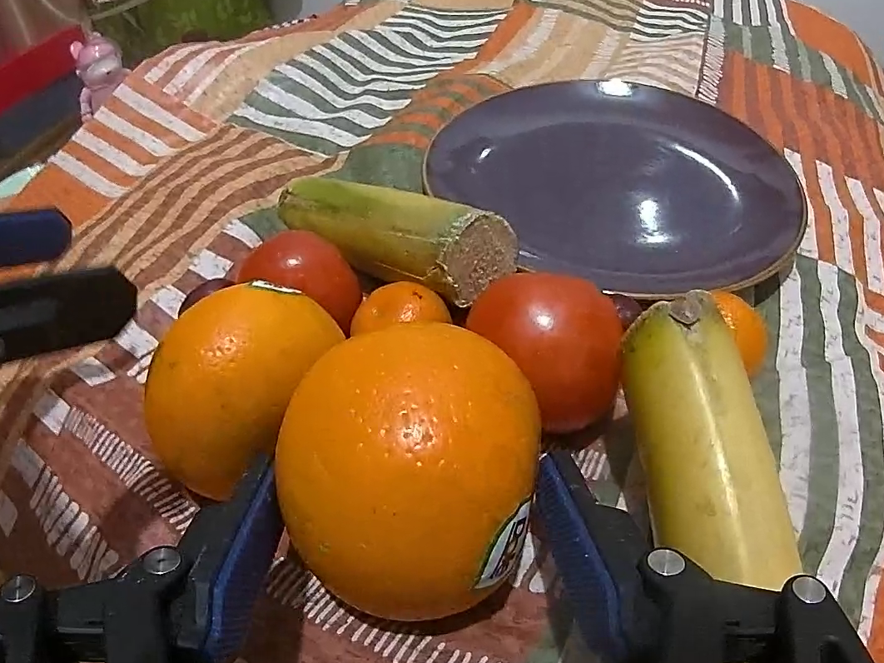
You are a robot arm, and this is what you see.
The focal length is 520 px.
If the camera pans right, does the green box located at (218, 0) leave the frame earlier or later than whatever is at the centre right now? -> earlier
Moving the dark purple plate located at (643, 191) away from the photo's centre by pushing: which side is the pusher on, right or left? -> left
